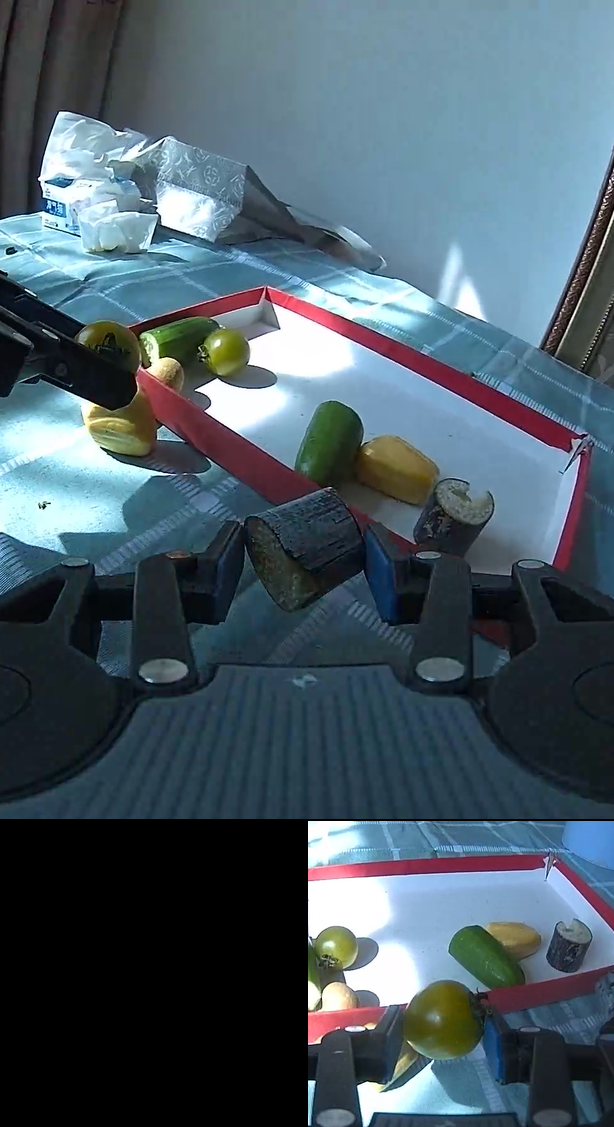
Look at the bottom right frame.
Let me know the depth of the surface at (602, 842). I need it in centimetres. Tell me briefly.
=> About 51.3 cm.
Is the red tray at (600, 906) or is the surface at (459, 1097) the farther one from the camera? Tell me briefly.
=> It would be the red tray at (600, 906).
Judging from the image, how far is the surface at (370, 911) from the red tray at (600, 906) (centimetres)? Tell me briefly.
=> Close to 23.4 cm.
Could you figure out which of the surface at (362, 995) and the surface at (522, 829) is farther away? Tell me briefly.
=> The surface at (522, 829), by depth.
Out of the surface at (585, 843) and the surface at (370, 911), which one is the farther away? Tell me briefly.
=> The surface at (585, 843) is further away.
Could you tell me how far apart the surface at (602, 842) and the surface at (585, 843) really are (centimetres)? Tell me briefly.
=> I'd say 2.7 cm.
